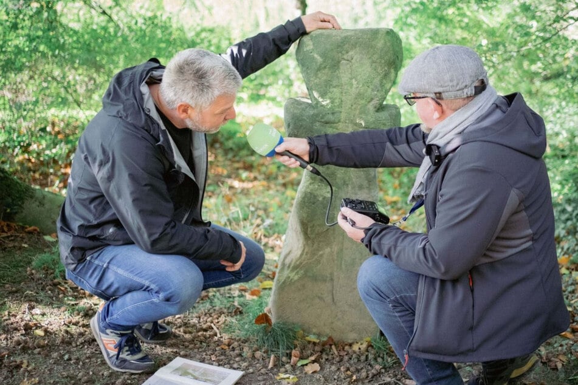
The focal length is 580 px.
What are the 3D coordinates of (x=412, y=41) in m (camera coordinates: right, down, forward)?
(1.15, -1.41, 5.36)

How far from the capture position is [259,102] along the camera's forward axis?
7.51m

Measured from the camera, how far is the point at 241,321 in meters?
3.88

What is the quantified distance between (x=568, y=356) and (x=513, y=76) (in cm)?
278

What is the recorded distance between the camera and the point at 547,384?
128 inches

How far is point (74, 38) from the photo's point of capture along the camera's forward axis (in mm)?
4785

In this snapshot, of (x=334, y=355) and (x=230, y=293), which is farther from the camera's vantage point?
(x=230, y=293)

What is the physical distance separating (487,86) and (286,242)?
1.70 meters

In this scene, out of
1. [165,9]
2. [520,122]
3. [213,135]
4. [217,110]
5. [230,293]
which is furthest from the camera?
[213,135]

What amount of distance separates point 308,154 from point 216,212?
287cm

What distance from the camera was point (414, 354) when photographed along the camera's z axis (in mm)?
2547

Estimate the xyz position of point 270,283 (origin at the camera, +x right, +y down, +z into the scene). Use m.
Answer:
(-0.15, 0.72, 4.54)

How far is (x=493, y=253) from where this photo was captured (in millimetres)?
2465

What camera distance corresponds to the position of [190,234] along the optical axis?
9.89 ft

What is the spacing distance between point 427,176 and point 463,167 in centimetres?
32

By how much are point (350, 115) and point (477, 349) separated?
1573 mm

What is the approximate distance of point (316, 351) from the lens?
358 cm

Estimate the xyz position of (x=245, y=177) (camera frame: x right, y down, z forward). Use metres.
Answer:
(-0.55, -0.19, 7.37)

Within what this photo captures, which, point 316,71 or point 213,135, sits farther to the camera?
point 213,135

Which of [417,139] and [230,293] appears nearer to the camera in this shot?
[417,139]

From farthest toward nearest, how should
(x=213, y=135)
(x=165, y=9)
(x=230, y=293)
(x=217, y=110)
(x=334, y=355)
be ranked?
(x=213, y=135), (x=165, y=9), (x=230, y=293), (x=334, y=355), (x=217, y=110)

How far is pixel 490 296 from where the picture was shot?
245 centimetres

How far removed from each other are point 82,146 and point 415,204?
69.7 inches
